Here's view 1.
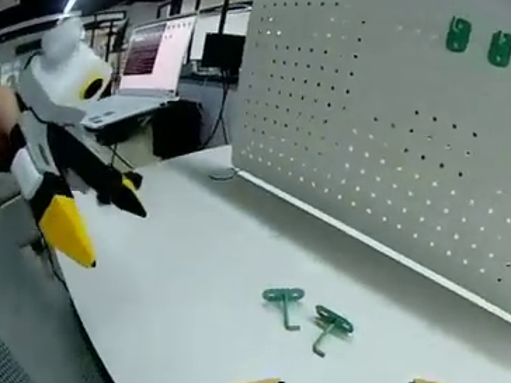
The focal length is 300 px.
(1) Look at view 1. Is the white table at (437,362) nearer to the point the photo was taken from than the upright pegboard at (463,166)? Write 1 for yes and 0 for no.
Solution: 1
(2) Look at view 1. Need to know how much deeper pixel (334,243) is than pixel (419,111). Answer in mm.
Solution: 98 millimetres.
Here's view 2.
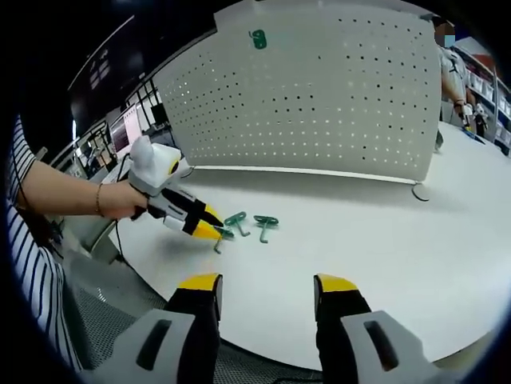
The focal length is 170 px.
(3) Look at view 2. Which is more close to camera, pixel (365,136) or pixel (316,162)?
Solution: Pixel (365,136).
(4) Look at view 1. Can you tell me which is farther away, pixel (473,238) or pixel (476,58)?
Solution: Pixel (473,238).
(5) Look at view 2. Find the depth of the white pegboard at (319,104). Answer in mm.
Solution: 273 millimetres.
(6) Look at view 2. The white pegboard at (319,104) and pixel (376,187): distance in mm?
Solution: 207 millimetres.
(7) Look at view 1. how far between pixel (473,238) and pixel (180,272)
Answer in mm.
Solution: 361 millimetres.
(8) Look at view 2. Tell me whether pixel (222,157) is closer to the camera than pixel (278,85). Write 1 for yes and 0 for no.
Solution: 0
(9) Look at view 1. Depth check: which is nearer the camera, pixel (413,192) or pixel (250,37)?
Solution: Pixel (413,192).
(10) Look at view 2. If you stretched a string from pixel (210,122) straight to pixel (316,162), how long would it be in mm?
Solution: 285 millimetres.
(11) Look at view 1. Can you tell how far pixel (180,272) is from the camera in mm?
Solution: 342 millimetres.
